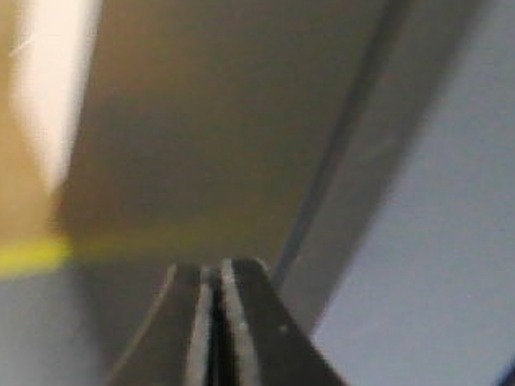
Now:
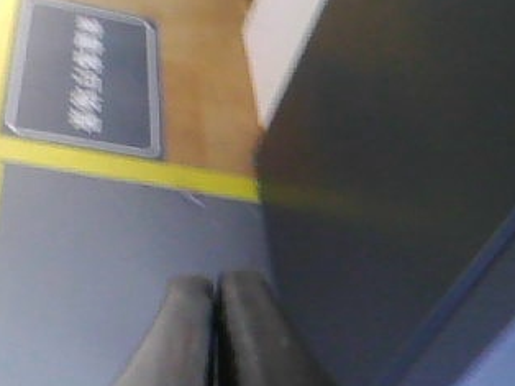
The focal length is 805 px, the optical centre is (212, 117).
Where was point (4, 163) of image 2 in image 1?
out of view
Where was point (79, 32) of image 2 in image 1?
out of view
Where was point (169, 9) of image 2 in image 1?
out of view
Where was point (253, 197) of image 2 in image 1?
[61, 260]
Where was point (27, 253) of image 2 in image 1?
out of view
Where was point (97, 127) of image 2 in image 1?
out of view
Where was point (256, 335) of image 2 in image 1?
on the gripper
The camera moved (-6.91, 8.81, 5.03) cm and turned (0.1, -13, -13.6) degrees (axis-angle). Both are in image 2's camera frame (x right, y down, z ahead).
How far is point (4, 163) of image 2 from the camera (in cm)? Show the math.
In image 1: out of view, so can't triangulate
Estimated depth ≈ 140.3 cm
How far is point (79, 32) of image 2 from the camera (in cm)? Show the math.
In image 1: out of view, so can't triangulate
Estimated depth ≈ 173.1 cm
